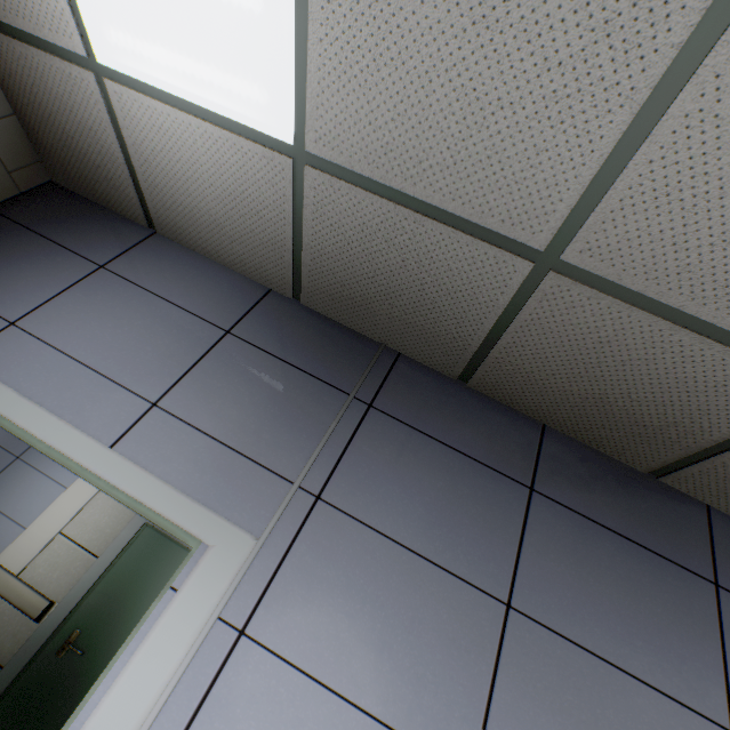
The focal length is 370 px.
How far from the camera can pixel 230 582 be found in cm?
125

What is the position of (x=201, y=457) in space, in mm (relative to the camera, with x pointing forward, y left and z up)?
(1482, 664, -376)

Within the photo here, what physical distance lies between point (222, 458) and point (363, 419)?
63cm

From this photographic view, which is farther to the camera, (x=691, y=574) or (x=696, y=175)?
(x=691, y=574)

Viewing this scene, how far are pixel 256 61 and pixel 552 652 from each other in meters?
2.29

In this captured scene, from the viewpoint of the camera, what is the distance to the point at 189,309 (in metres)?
1.90

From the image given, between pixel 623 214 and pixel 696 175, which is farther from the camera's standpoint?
pixel 623 214

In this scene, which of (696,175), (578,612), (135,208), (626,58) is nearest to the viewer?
(626,58)

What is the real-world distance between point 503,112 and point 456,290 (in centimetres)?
63

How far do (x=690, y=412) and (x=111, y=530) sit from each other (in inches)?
200

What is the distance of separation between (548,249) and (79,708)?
2.00 metres

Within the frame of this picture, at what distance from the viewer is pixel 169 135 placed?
162 cm

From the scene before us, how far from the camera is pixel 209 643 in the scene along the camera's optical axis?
1.16 metres

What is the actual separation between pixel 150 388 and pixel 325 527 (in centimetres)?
97

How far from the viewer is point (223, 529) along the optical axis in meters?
1.34

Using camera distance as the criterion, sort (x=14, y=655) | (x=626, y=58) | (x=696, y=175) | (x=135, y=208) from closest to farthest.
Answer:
1. (x=626, y=58)
2. (x=696, y=175)
3. (x=135, y=208)
4. (x=14, y=655)

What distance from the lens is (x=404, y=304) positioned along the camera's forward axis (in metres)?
1.70

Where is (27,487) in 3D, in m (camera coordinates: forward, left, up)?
(4.11, 3.80, -1.38)

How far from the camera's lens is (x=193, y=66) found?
1.35 meters

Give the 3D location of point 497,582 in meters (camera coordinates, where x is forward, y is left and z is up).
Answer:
(1.40, -0.51, -0.83)

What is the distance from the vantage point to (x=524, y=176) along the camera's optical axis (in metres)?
1.12

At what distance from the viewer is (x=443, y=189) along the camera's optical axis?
49.4 inches

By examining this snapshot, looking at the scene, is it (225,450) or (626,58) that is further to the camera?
(225,450)
